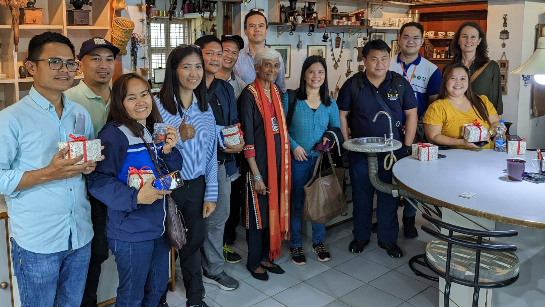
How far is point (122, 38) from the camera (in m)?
3.873
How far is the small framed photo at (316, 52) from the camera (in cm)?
602.7
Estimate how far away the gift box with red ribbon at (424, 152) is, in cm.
295.1
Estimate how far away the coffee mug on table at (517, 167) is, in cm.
254.1
